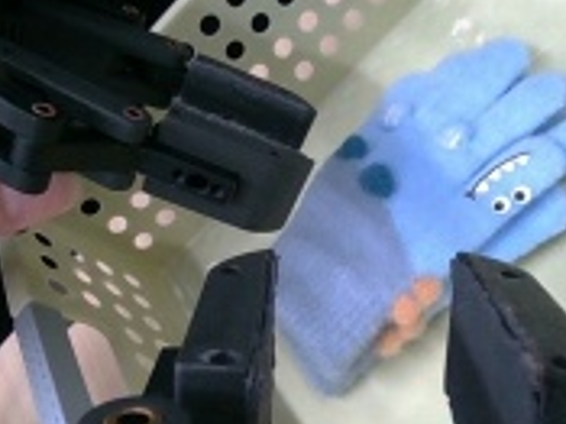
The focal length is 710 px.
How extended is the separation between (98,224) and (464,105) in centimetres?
16.0

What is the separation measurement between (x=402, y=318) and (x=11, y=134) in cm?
12.7

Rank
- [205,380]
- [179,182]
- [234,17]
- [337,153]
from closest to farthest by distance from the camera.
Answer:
[205,380] → [179,182] → [337,153] → [234,17]

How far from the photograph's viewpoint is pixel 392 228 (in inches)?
9.21

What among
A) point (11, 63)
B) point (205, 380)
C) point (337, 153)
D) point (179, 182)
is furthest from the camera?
point (337, 153)

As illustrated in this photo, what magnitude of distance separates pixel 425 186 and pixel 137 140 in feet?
0.355

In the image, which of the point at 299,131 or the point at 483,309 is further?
the point at 299,131

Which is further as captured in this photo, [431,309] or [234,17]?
[234,17]

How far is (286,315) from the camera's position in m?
0.239

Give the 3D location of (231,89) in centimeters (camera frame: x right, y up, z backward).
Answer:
(-1.5, 3.6, -21.3)

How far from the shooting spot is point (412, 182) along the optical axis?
0.790 feet

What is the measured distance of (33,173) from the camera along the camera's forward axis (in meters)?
0.157

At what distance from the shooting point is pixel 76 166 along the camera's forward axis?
165 millimetres

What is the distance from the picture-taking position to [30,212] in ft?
0.608

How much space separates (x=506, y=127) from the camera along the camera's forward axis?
0.783ft

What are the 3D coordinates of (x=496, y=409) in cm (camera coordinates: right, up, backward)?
(2.5, -2.3, -8.1)

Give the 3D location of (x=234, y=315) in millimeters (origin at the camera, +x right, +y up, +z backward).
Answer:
(-6, -12, -82)

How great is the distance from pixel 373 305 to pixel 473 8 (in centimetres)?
14.8

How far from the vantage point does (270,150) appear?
180 mm

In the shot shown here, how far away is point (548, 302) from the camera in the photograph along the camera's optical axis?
3.36 inches

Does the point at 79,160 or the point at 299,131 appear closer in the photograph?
the point at 79,160

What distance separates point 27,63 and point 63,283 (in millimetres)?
120

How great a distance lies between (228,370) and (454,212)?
0.559ft
